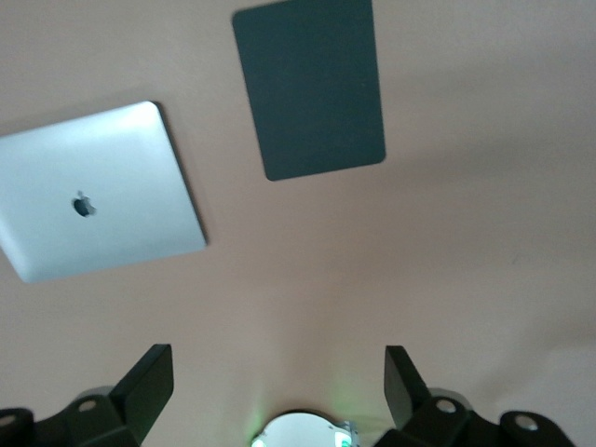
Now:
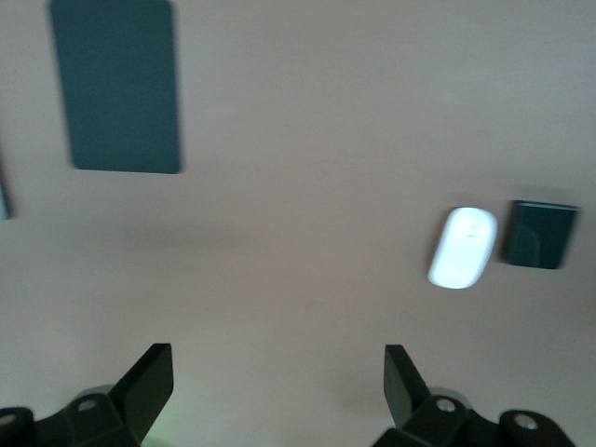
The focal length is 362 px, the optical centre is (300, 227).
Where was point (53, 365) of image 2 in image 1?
[260, 372]
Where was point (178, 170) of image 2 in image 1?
[383, 158]
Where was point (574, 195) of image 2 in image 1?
out of view
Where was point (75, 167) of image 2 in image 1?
[270, 180]
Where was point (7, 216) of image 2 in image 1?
[205, 242]
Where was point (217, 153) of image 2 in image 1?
[420, 131]
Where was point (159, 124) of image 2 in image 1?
[359, 115]
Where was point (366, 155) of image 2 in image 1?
[575, 100]
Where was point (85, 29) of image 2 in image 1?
[274, 34]
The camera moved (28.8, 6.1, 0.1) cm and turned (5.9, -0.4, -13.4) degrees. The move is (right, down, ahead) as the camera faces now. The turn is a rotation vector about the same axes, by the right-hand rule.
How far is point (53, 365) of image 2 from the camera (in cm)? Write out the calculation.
Same point in image 1: (260, 372)
Lens distortion: small
With the camera's turn undone = (260, 372) rotated by (-5.9, 0.4, 13.4) degrees = (222, 403)
Disparity in x = 222 − 53 = 169 px
Pixels from centre = 222 − 300 = -78 px
Depth = (focal length × move right − pixels from centre × move ahead) / disparity = (362 × 28.8 − (-78) × 0.1) / 169 = (10425.6 − (-7.8)) / 169 = 10433.4 / 169 = 61.7 cm
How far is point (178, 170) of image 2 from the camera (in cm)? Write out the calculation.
Same point in image 1: (383, 158)
Lens distortion: small
With the camera's turn undone = (383, 158) rotated by (-5.9, 0.4, 13.4) degrees = (394, 217)
Disparity in x = 394 − 178 = 216 px
Pixels from centre = 394 − 300 = 94 px
Depth = (focal length × move right − pixels from centre × move ahead) / disparity = (362 × 28.8 − 94 × 0.1) / 216 = (10425.6 − 9.4) / 216 = 10416.2 / 216 = 48.2 cm
